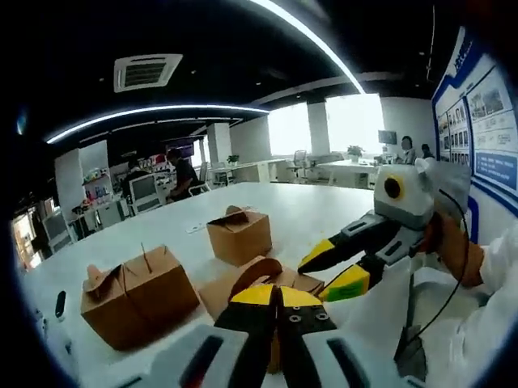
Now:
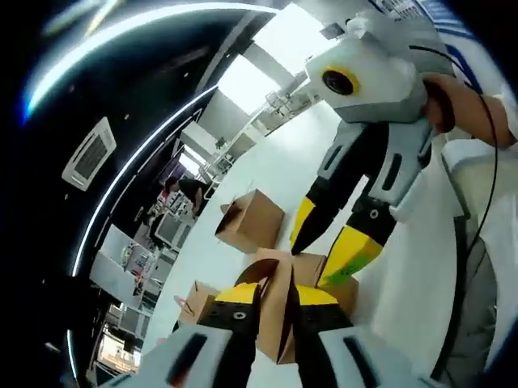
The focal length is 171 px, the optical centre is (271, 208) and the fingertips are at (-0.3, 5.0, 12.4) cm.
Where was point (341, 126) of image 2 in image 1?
[370, 213]
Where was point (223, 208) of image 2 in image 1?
[231, 209]
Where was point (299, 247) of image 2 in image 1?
[305, 269]
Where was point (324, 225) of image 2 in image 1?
[331, 262]
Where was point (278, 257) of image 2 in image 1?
[284, 268]
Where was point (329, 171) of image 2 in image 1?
[352, 233]
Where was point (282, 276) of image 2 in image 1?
[284, 283]
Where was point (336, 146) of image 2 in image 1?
[361, 222]
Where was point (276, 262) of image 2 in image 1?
[281, 270]
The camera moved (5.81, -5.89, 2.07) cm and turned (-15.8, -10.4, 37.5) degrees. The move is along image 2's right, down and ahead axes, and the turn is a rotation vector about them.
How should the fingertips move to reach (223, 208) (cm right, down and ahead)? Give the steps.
Same point in image 1: (231, 209)
Lens distortion: small
Corrected for the turn = (231, 209) rotated by (15.8, 10.4, -37.5) degrees = (254, 179)
Disparity in x = 254 - 223 = 31 px
Pixels from centre = 254 - 271 = -17 px
Depth = (focal length * move right - pixels from centre * move ahead) / disparity = (171 * 5.81 - (-17) * 2.07) / 31 = (993.51 - (-35.19)) / 31 = 1028.7 / 31 = 33.2 cm
Right of the camera ≈ -9.6 cm
Down from the camera ≈ 0.1 cm
From the fingertips = (right, down, depth) - fingertips = (-9.6, 0.1, 33.2) - (-0.3, 5.0, 12.4) = (-9.3, -4.9, 20.8) cm
Would closing now pinch that exact spot? no
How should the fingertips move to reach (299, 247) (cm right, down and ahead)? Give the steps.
Same point in image 1: (305, 269)
Lens distortion: small
Corrected for the turn = (305, 269) rotated by (15.8, 10.4, -37.5) degrees = (352, 181)
Disparity in y = 181 - 247 = -66 px
Pixels from centre = 181 - 208 = -27 px
Depth = (focal length * move down - pixels from centre * move ahead) / disparity = (171 * (-5.89) - (-27) * 2.07) / (-66) = (-1007.19 - (-55.89)) / (-66) = -951.3 / (-66) = 14.4 cm
Right of the camera ≈ 2.5 cm
Down from the camera ≈ 3.4 cm
From the fingertips = (right, down, depth) - fingertips = (2.5, 3.4, 14.4) - (-0.3, 5.0, 12.4) = (2.8, -1.6, 2.0) cm
Would closing now pinch that exact spot? no
